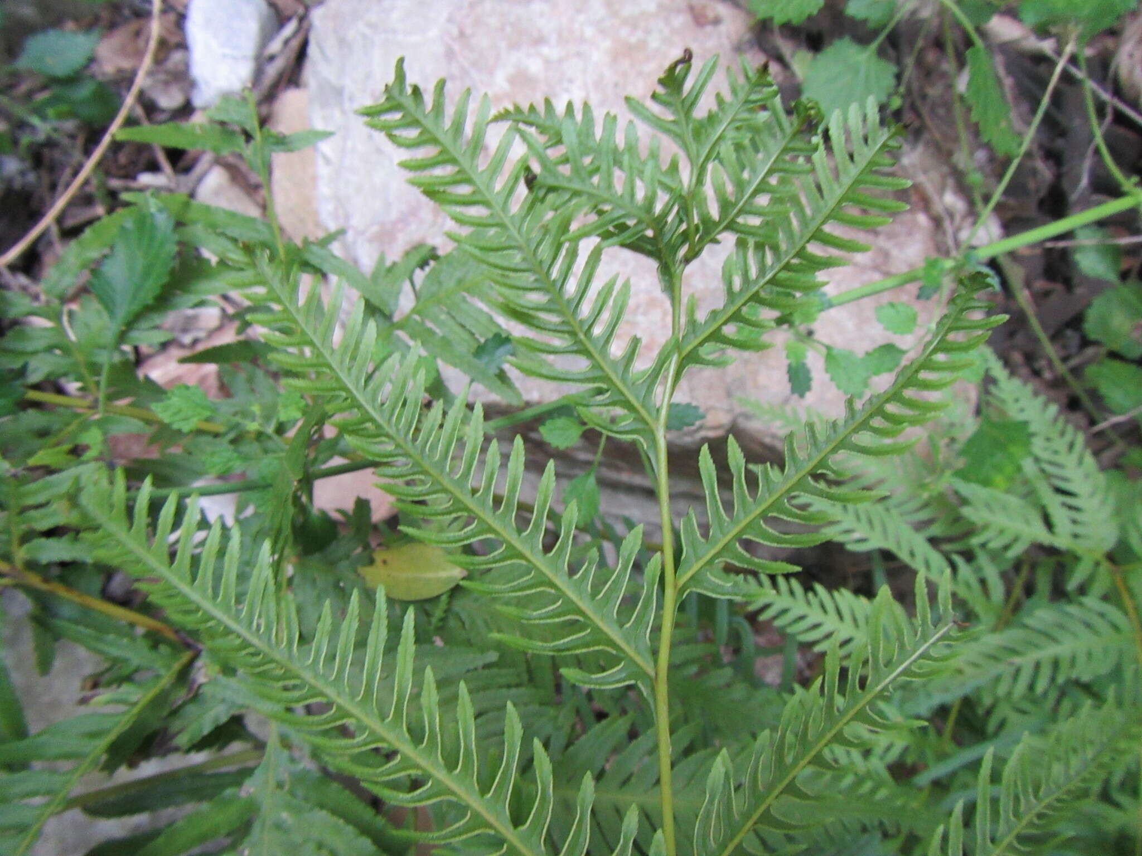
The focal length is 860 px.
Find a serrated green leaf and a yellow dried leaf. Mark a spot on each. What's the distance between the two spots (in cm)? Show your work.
Serrated green leaf: at (186, 136), depth ~ 36.4 cm
Yellow dried leaf: at (412, 572), depth ~ 33.9 cm
Gap across the image ~ 20.7 cm
Depth gap = 36.4 - 33.9 = 2.5 cm
Straight-line distance = sqrt(gap across the image**2 + depth gap**2) = sqrt(20.7**2 + 2.5**2) = 20.9 cm
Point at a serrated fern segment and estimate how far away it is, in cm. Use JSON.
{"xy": [460, 481], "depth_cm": 23.5}
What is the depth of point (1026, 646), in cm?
41.7
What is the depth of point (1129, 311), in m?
0.514
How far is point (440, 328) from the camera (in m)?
0.362
